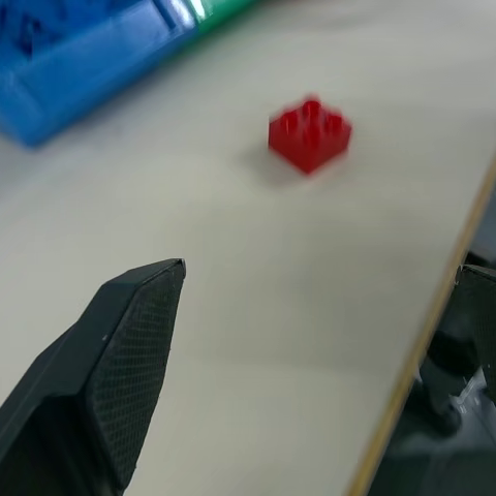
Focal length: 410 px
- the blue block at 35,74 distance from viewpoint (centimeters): 18.3
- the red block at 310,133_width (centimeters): 3.8
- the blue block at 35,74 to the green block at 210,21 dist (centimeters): 11.4
